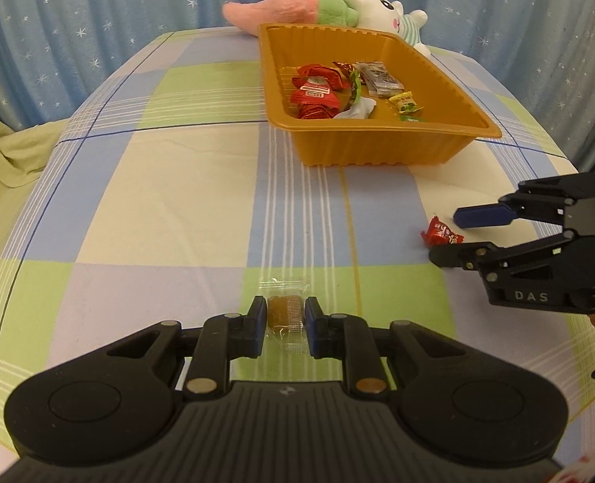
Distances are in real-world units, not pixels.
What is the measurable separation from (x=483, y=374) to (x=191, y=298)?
173 mm

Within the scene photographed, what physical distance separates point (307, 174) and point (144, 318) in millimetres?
178

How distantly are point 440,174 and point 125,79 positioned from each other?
0.480 m

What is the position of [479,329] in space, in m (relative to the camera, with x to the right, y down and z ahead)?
(0.137, 0.067, 0.179)

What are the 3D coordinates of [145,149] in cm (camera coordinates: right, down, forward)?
(-15.8, -9.6, 26.2)

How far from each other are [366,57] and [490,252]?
0.351 metres

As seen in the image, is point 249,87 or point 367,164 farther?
point 249,87

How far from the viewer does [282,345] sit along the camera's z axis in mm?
163

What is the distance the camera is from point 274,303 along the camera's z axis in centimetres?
15.4

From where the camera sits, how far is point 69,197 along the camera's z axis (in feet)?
0.731

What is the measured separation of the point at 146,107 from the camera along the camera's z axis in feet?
0.997

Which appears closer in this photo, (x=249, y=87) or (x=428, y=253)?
(x=428, y=253)

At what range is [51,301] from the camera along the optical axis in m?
0.166

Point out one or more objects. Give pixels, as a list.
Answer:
- clear-wrapped brown sweet [284, 316]

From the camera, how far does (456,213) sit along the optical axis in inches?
8.86

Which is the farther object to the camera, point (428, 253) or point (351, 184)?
point (351, 184)

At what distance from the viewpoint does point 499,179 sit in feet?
0.893

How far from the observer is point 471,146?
30.0 centimetres
